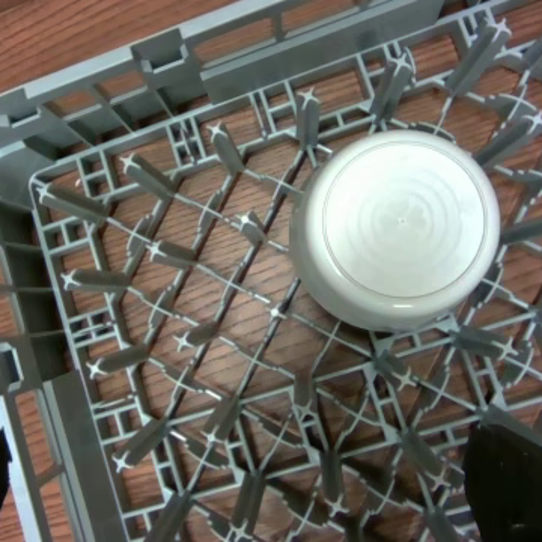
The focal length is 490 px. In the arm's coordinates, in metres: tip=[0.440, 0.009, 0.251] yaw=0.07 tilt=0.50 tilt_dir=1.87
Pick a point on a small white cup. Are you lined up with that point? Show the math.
Small white cup: at (395, 226)
Going straight down, the gripper lands at: (279, 340)
Error right in the picture ≈ 0.062 m
Error up in the picture ≈ 0.067 m
Picture right, in the arm's axes = (cos(yaw), sin(yaw)) = (cos(0.07), sin(0.07)) = (0.998, 0.070)
Picture up, in the arm's axes = (-sin(yaw), cos(yaw)) = (-0.070, 0.998)
Move = error right × picture right + error up × picture up = 0.062 × (0.998, 0.070) + 0.067 × (-0.070, 0.998) = (0.057, 0.071) m
Goal = tip + move = (0.440, 0.009) + (0.057, 0.071) = (0.497, 0.080) m
Distance to move = √(0.057² + 0.071²) = 0.091 m
Lined up (within 0.02 m)? 0.091 ≥ 0.02, so no
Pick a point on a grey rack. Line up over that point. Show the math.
Grey rack: at (301, 443)
Going straight down, the gripper lands at: (279, 340)
Error right in the picture ≈ 0.016 m
Error up in the picture ≈ -0.069 m
Picture right, in the arm's axes = (cos(yaw), sin(yaw)) = (cos(0.07), sin(0.07)) = (0.998, 0.070)
Picture up, in the arm's axes = (-sin(yaw), cos(yaw)) = (-0.070, 0.998)
Move = error right × picture right + error up × picture up = 0.016 × (0.998, 0.070) + (-0.069) × (-0.070, 0.998) = (0.021, -0.068) m
Goal = tip + move = (0.440, 0.009) + (0.021, -0.068) = (0.461, -0.059) m
Distance to move = √(0.021² + (-0.068)²) = 0.071 m
Already lined up (within 0.02 m)? 0.071 ≥ 0.02, so no
